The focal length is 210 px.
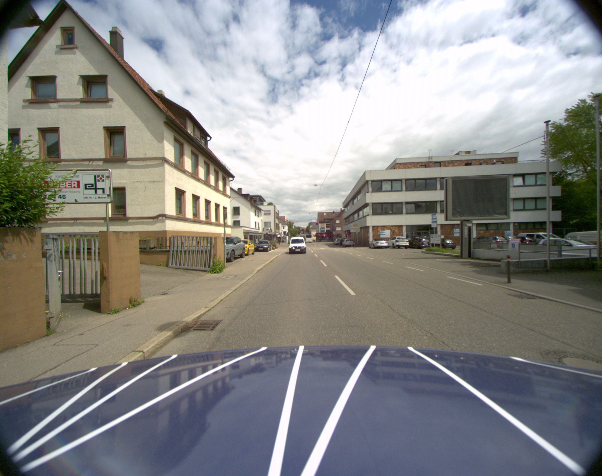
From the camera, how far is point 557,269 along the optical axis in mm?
7894

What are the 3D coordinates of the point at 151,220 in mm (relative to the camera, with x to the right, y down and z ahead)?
(-7507, -987, 10538)

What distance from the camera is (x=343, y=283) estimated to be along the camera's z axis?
794cm

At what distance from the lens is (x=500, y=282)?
738cm

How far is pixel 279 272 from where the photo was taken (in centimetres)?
1059

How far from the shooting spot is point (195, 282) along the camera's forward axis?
27.1 feet

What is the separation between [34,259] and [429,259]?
17.4 meters

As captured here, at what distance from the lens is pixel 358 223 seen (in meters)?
40.6

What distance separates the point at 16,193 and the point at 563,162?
52.9m

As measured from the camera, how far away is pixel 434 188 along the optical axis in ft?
108

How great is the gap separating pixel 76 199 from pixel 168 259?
6.12 metres

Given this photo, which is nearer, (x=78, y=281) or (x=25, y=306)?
(x=25, y=306)

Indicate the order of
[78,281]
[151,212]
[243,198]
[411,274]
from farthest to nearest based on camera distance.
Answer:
[243,198], [151,212], [411,274], [78,281]

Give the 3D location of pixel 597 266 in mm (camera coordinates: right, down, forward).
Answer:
(9584, 845, 6874)

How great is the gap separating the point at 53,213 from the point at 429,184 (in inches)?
1715

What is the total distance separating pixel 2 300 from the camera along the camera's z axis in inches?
107

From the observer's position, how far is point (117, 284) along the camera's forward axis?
4.40 meters

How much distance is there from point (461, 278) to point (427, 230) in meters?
28.7

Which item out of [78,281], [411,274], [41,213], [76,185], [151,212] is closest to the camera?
[41,213]

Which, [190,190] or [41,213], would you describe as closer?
[41,213]

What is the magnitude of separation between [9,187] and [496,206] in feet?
64.2

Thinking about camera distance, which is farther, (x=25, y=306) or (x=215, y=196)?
(x=215, y=196)

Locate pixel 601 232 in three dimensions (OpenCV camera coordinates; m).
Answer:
(10.80, -0.30, 7.63)
